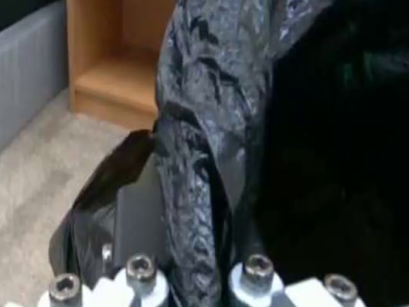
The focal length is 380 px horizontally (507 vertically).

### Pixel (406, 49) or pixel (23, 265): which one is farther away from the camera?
pixel (23, 265)

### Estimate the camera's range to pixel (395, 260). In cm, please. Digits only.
23.8

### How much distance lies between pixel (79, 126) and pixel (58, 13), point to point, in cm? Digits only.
23.3

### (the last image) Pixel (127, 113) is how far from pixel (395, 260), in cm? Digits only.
78.7

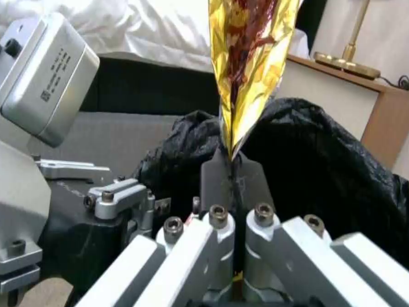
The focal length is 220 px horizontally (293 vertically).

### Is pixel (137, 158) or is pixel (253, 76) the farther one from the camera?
pixel (137, 158)

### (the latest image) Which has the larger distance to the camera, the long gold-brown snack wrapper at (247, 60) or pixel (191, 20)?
pixel (191, 20)

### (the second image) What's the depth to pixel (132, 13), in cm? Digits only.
62.7

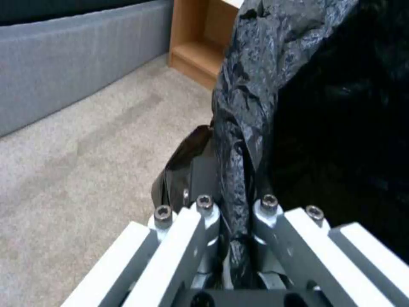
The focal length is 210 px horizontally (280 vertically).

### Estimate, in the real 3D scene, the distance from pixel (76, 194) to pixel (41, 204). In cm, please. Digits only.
6.7

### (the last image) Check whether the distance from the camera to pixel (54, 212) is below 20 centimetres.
no

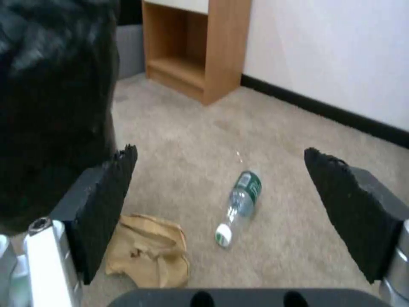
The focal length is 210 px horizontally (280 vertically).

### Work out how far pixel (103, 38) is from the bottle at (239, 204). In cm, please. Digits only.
36.8

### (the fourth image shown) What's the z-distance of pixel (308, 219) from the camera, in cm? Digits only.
50.2

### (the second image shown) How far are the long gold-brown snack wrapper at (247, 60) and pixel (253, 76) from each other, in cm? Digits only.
0.7

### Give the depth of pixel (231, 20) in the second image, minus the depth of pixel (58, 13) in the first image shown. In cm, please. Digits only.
-83.5

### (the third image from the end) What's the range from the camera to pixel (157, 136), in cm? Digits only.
80.9

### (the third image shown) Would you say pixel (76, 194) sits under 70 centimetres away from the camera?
yes

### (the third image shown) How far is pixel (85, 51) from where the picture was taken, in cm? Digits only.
62.9

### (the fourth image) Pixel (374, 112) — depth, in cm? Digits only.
80.7

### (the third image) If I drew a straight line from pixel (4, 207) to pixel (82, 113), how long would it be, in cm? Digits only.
28.0

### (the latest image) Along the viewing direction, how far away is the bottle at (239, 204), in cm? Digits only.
45.6

